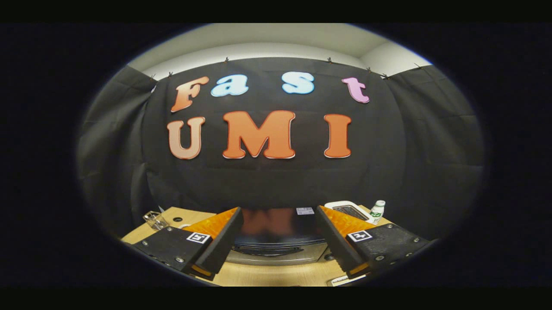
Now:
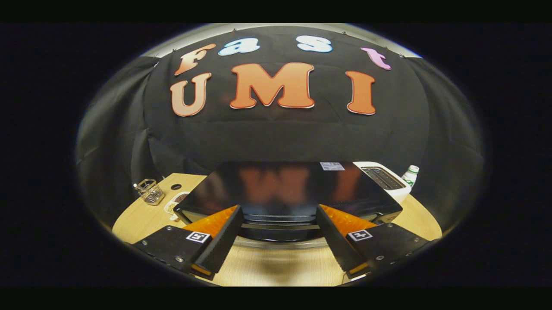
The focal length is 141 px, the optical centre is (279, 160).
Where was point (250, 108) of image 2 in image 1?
[240, 158]
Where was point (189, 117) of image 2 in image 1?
[186, 160]
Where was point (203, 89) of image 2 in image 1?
[198, 135]
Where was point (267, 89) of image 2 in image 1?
[254, 140]
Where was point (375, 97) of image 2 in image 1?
[350, 138]
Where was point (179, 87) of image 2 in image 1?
[175, 127]
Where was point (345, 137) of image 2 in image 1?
[323, 179]
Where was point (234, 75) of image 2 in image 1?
[226, 124]
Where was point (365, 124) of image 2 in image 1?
[341, 166]
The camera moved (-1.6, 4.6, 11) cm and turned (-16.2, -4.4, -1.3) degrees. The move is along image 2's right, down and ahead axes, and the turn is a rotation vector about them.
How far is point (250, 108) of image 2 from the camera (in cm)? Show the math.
Match in image 1: (240, 158)
Lens distortion: too large to triangulate
Estimated depth: about 58.2 cm
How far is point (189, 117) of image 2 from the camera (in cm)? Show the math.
Match in image 1: (186, 160)
Lens distortion: too large to triangulate
Estimated depth: about 62.0 cm
